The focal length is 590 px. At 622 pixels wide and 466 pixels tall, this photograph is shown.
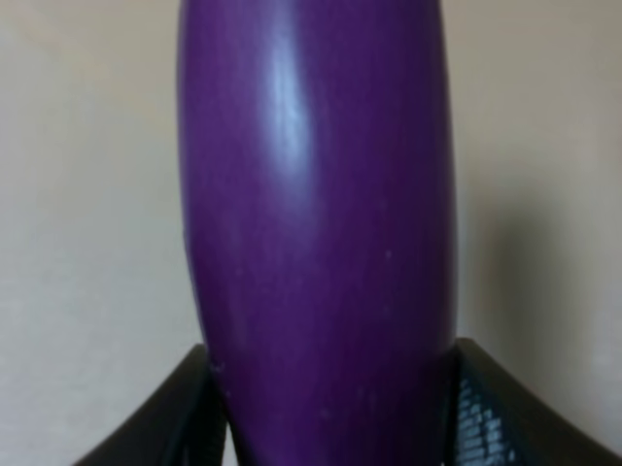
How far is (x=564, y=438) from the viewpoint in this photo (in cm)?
9.9

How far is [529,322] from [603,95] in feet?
0.353

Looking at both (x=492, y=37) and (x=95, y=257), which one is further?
(x=95, y=257)

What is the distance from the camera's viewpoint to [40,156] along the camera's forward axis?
308 mm

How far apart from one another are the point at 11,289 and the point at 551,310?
10.74 inches

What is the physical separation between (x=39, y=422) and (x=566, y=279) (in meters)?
0.274

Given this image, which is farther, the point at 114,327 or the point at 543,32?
the point at 114,327

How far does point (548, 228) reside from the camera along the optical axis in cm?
27.4

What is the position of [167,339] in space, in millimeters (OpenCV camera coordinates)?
(-74, 54, 303)

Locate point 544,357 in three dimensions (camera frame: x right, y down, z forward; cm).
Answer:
(10.7, 5.8, 27.7)

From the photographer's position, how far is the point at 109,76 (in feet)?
0.980

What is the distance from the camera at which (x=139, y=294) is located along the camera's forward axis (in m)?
0.305

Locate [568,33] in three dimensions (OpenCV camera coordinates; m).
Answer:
(0.114, -0.090, 0.268)

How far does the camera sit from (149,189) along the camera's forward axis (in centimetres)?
30.2

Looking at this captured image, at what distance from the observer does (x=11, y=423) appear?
32.1 cm

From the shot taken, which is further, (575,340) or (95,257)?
(95,257)

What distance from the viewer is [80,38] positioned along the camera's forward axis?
0.299 metres

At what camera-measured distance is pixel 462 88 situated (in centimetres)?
27.7

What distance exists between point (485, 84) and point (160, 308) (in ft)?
0.631

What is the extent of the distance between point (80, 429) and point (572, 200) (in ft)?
0.794

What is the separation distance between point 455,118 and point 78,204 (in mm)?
193
